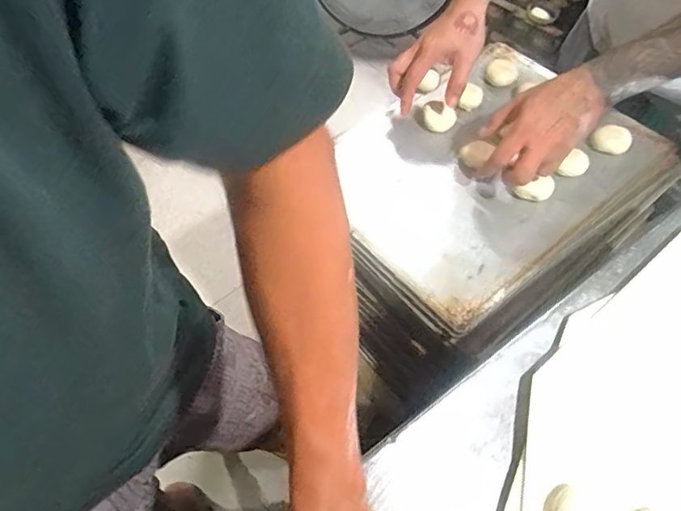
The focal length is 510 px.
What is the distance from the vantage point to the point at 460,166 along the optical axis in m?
0.703

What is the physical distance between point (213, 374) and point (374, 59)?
154.2cm

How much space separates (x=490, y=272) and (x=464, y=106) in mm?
288

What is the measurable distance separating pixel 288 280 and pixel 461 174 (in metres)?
0.453

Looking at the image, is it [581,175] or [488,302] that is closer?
[488,302]

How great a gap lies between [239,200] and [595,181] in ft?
1.859

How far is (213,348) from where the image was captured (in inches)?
22.68

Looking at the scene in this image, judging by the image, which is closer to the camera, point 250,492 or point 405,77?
point 405,77

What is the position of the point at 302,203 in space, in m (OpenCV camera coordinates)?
(-0.023, -0.031, 0.299)

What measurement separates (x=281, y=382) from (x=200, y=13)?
0.226 metres

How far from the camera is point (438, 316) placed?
57.5 centimetres

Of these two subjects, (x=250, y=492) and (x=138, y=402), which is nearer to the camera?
(x=138, y=402)

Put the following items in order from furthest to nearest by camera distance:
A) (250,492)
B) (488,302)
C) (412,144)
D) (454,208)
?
(250,492)
(412,144)
(454,208)
(488,302)

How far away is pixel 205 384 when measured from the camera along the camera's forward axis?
565mm

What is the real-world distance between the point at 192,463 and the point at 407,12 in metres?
1.601

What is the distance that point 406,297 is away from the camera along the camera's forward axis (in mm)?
601

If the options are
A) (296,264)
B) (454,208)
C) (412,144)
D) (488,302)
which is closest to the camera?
(296,264)

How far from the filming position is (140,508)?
1.914 feet

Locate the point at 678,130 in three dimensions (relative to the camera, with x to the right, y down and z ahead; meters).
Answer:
(0.571, -0.211, 0.859)

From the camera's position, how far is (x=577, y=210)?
0.661 metres

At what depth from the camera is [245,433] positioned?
72.3cm

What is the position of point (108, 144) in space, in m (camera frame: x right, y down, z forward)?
(-0.094, -0.045, 0.207)

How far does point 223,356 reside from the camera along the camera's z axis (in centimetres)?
59.8
